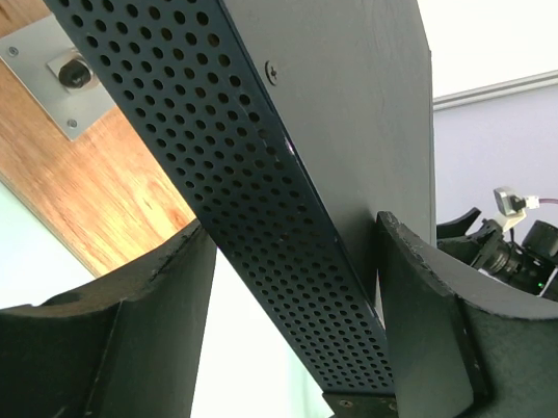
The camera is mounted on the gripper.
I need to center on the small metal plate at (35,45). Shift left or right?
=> left
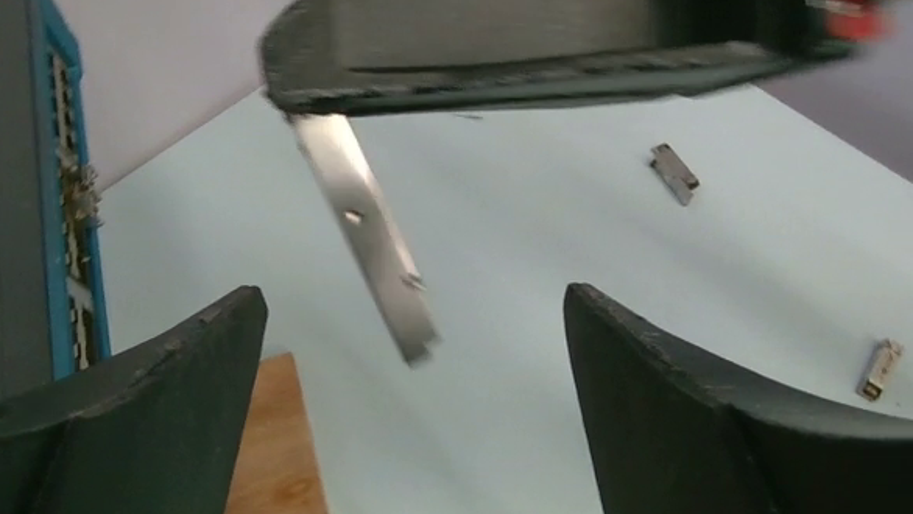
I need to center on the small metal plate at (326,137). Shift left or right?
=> left
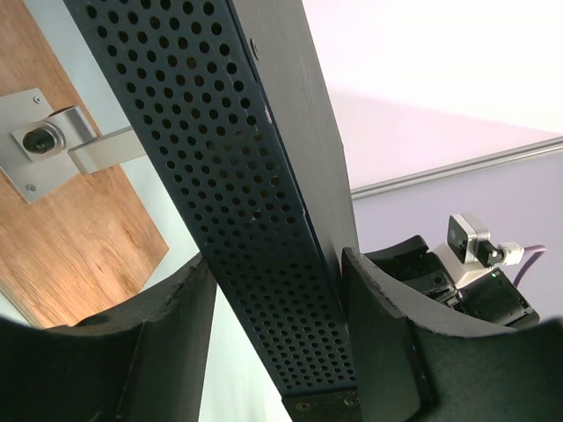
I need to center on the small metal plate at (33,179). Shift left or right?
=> left
